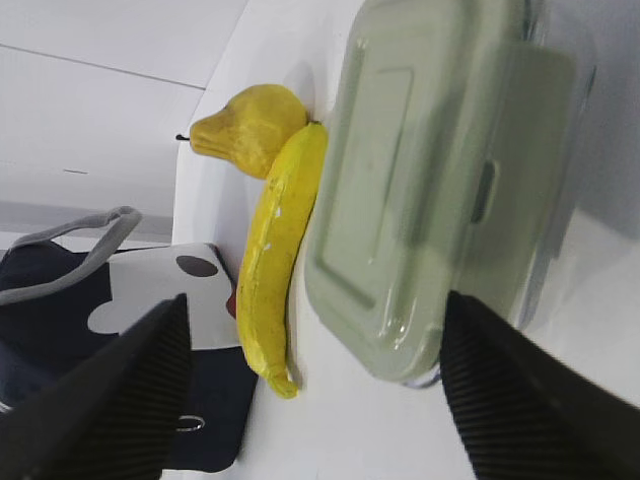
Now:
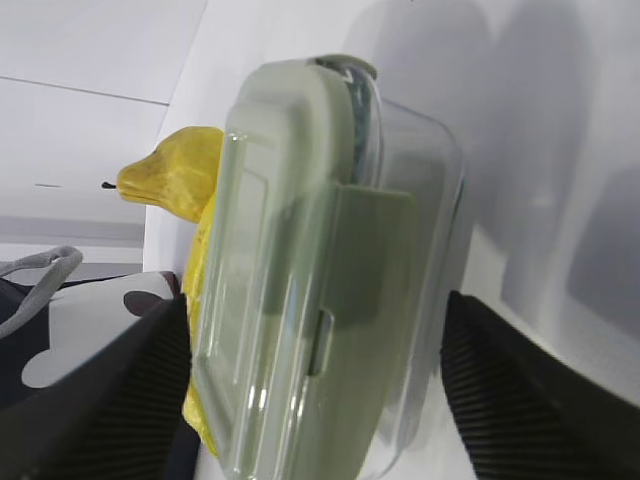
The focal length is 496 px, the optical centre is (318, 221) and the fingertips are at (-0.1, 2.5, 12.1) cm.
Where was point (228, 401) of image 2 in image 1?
[362, 281]
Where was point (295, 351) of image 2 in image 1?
[461, 200]
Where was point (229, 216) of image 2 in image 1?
[353, 120]
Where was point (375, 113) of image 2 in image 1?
out of view
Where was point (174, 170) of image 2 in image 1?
[247, 123]
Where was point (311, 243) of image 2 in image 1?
[482, 99]
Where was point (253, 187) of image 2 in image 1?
[392, 80]
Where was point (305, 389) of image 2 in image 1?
[468, 235]
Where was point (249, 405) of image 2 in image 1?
[401, 264]
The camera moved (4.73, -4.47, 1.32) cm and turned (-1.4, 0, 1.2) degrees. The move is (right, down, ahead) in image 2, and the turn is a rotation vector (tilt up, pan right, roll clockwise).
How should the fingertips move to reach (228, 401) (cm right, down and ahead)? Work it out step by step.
Match in image 1: (362, 281)
Lens distortion: small
Corrected for the turn = (362, 281) rotated by (1.4, 0, -1.2) degrees = (363, 268)
Shift in x = 363 - 228 = 135 px
Pixels from centre = 363 - 318 = 45 px
Depth = (focal length × move right - pixels from centre × move ahead) / shift = (496 × 4.73 - 45 × 1.32) / 135 = (2346.08 - 59.4) / 135 = 2286.68 / 135 = 16.9 cm
Right of the camera = (x - centre x) × depth / focal length = (228 - 318) × 16.9 / 496 = -3.1 cm
Down from the camera = (y - centre y) × depth / focal length = (401 - 221) × 16.9 / 496 = 6.1 cm
From the fingertips = (right, down, depth) - fingertips = (-3.1, 6.1, 16.9) - (-0.1, 2.5, 12.1) = (-3.0, 3.6, 4.8) cm
If I closed now, would that point be between the fingertips? no
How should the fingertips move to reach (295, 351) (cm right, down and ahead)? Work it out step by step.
Match in image 1: (461, 200)
Lens distortion: small
Corrected for the turn = (461, 200) rotated by (1.4, 0, -1.2) degrees = (461, 185)
Shift in x = 461 - 295 = 166 px
Pixels from centre = 461 - 318 = 143 px
Depth = (focal length × move right - pixels from centre × move ahead) / shift = (496 × 4.73 - 143 × 1.32) / 166 = (2346.08 - 188.76) / 166 = 2157.32 / 166 = 13.0 cm
Right of the camera = (x - centre x) × depth / focal length = (295 - 318) × 13.0 / 496 = -0.6 cm
Down from the camera = (y - centre y) × depth / focal length = (351 - 221) × 13.0 / 496 = 3.4 cm
From the fingertips = (right, down, depth) - fingertips = (-0.6, 3.4, 13.0) - (-0.1, 2.5, 12.1) = (-0.5, 0.9, 0.9) cm
If I closed now, would that point be between the fingertips? maybe
